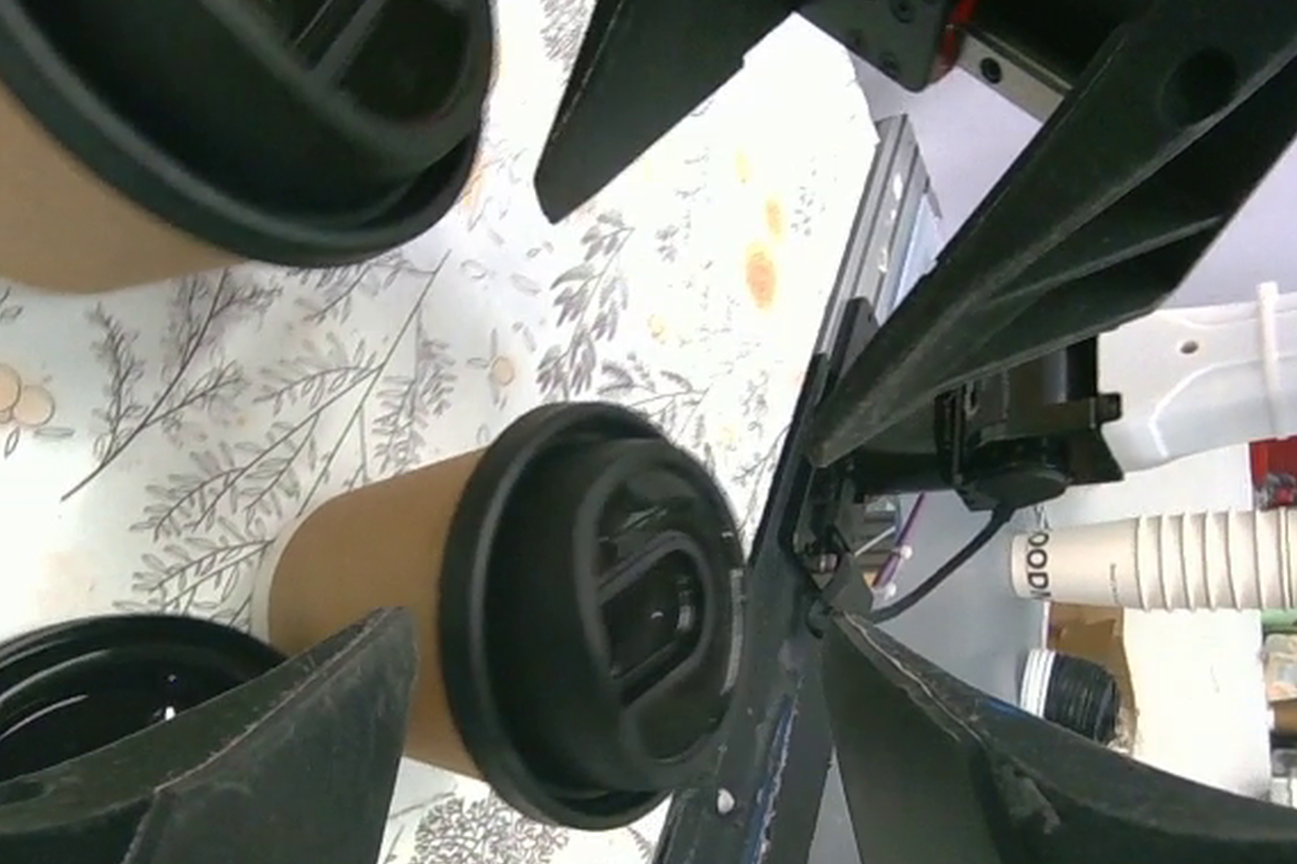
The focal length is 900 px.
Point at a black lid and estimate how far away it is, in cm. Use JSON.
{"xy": [591, 566], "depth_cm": 16.0}
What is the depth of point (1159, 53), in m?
0.119
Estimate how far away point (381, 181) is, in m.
0.133
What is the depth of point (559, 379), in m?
0.323
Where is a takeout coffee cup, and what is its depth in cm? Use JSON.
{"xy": [151, 126], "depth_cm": 11.4}
